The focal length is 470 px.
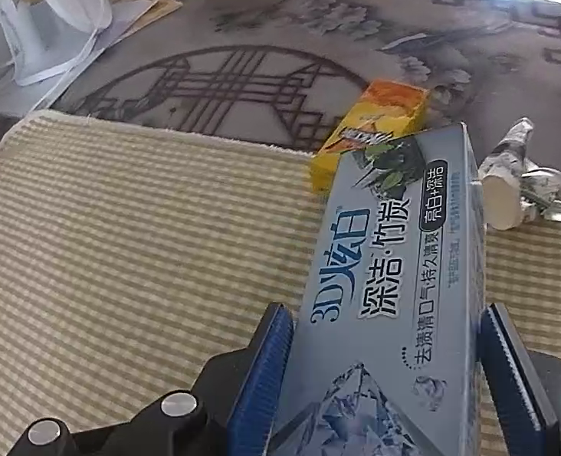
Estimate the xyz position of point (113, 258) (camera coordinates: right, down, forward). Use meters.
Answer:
(-0.146, 0.027, 0.391)

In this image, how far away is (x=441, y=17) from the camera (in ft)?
1.883

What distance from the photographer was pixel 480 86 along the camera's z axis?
1.527 ft

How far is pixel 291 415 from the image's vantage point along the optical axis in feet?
0.328

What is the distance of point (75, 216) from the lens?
43.1 centimetres

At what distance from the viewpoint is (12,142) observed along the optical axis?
1.737ft

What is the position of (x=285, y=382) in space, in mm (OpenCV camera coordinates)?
(0, 36, 108)

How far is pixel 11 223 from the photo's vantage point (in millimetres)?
441

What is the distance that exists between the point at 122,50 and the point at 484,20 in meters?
0.520

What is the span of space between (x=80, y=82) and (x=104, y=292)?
0.361m

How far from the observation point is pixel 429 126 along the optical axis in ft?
1.422

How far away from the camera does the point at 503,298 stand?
1.011ft

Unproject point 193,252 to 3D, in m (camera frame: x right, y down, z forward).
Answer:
(-0.072, 0.020, 0.382)

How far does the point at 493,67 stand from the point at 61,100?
552 mm

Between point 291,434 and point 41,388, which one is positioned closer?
point 291,434

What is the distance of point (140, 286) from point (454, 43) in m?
0.455

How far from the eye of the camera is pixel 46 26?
2.003 feet

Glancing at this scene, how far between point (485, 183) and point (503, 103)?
170 millimetres

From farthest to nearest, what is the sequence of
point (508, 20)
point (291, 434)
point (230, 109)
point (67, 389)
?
point (508, 20) → point (230, 109) → point (67, 389) → point (291, 434)

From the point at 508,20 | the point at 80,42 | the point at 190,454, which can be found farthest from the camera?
the point at 80,42

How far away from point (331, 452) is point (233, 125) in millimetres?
422

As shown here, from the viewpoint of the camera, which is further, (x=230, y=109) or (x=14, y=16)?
(x=14, y=16)

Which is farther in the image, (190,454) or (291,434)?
(291,434)
